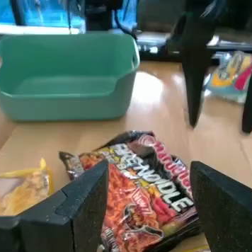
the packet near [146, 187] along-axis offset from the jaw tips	0.09 m
